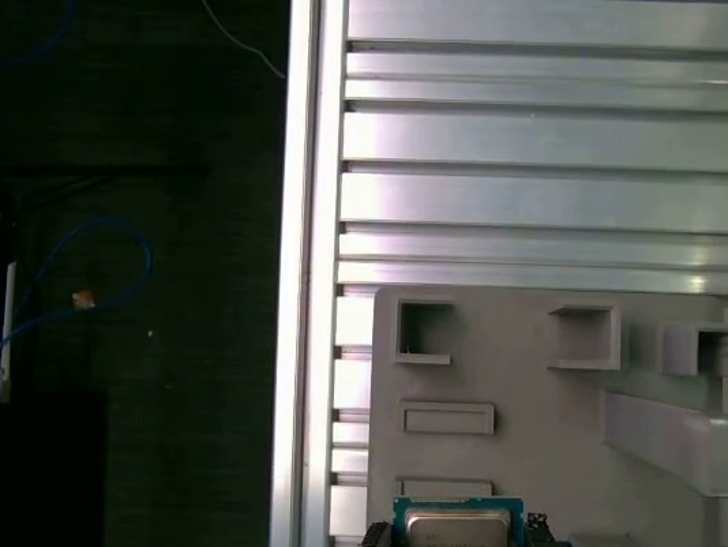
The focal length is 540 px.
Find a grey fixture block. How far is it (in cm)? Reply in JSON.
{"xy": [721, 454], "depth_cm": 19.5}
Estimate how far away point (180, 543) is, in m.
1.173
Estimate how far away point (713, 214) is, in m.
0.343
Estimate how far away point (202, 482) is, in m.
1.178
